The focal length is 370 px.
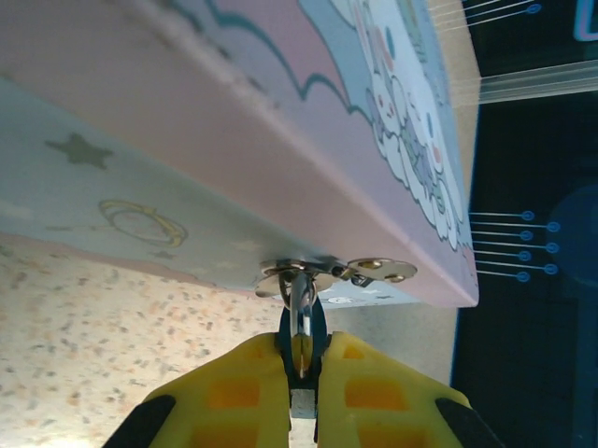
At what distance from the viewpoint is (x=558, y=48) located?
0.609 metres

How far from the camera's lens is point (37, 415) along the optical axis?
0.353 feet

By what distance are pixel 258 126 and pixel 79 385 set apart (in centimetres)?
12.0

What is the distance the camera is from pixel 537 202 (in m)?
0.646

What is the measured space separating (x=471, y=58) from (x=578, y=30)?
0.158 m

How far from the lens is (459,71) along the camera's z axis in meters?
0.532

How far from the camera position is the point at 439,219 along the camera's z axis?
10.4 cm

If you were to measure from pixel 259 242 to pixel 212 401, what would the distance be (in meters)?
0.030

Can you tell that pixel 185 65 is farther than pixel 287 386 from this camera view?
No

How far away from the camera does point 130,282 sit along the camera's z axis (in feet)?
0.424

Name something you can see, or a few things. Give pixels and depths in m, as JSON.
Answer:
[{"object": "small metal hasp", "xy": [374, 271], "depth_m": 0.085}, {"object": "tiny silver-grey metal padlock", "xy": [300, 321], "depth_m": 0.075}]

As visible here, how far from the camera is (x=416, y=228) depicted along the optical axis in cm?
7.8

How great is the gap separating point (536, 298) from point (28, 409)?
703 mm

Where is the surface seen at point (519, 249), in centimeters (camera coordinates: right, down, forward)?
(39.4, 4.7, 64.3)

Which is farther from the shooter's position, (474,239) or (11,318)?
(474,239)

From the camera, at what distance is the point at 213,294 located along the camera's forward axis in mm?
162

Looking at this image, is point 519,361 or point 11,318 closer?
point 11,318

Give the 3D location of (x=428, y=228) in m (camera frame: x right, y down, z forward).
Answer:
(0.032, 0.001, 0.089)
